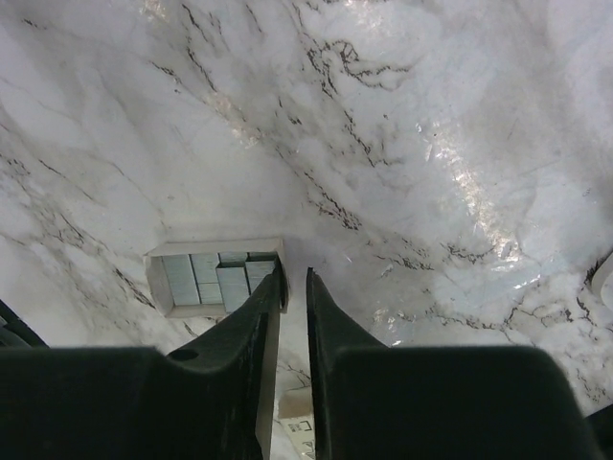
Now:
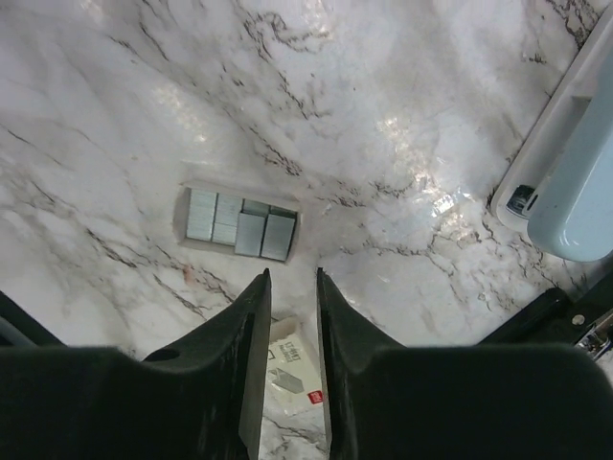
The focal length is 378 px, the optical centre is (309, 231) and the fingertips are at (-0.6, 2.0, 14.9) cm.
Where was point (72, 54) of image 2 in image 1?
[110, 80]
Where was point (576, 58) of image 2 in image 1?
out of view
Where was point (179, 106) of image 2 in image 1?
[225, 144]
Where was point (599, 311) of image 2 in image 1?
out of view
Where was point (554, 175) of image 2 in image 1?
out of view
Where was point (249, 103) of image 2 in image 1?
[306, 145]
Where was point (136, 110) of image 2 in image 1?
[176, 145]
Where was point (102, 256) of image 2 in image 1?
[130, 298]
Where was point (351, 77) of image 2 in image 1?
[432, 120]
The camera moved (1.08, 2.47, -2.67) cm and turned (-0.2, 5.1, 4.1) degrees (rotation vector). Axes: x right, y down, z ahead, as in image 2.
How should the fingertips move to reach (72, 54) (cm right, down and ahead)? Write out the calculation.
In image 1: (110, 80)
Lens distortion: small
Corrected for the turn = (110, 80) rotated by (0.2, -5.1, -4.1) degrees = (53, 87)
Shift in y = 87 - 54 = 33 px
Pixels from centre = 87 - 231 = -144 px
Depth = (focal length * move down - pixels from centre * move ahead) / shift = (378 * 2.47 - (-144) * (-2.67)) / 33 = (933.66 - 384.48) / 33 = 549.18 / 33 = 16.6 cm
Right of the camera ≈ -10.5 cm
Down from the camera ≈ -8.0 cm
From the fingertips = (right, down, depth) - fingertips = (-10.5, -8.0, 16.6) - (-0.6, 2.0, 14.9) = (-9.9, -10.0, 1.7) cm
Between the fingers? no
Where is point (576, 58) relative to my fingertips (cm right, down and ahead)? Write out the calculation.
In image 1: out of view, so can't triangulate
Depth ≈ 16.2 cm
Right of the camera ≈ 11.6 cm
Down from the camera ≈ -7.5 cm
From the fingertips = (right, down, depth) - fingertips = (11.6, -7.5, 16.2) - (-0.6, 2.0, 14.9) = (12.2, -9.5, 1.3) cm
Between the fingers? no
